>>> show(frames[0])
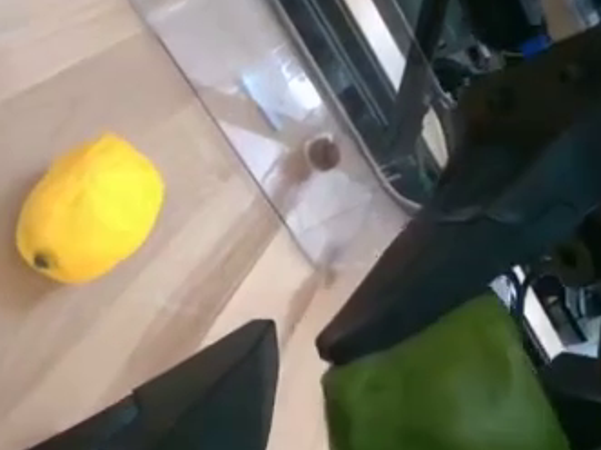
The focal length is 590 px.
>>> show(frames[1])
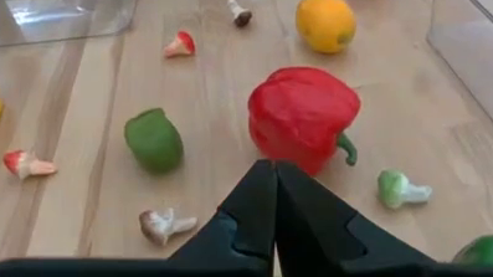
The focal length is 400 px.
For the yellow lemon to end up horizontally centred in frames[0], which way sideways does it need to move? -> right
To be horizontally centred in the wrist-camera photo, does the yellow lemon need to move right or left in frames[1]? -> left
